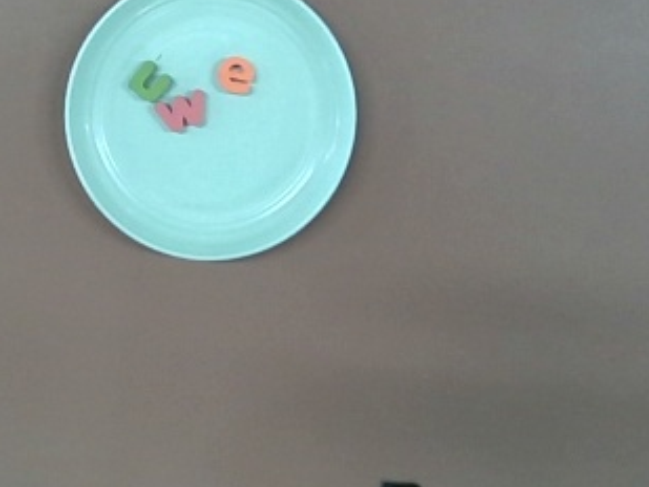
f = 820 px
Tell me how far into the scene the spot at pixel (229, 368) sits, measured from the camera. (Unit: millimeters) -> About 617 mm.
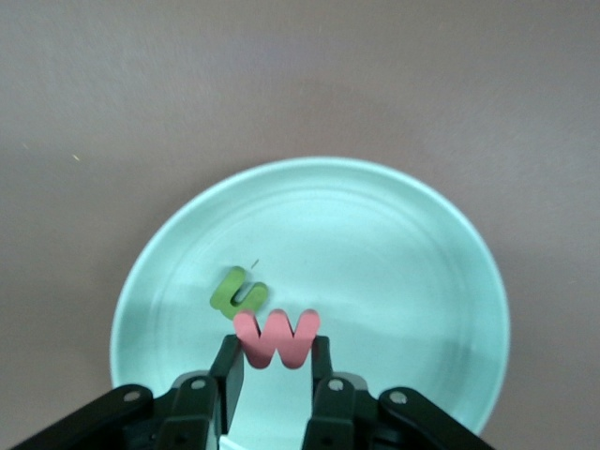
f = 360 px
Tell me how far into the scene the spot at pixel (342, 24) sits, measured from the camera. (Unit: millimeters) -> About 180 mm.
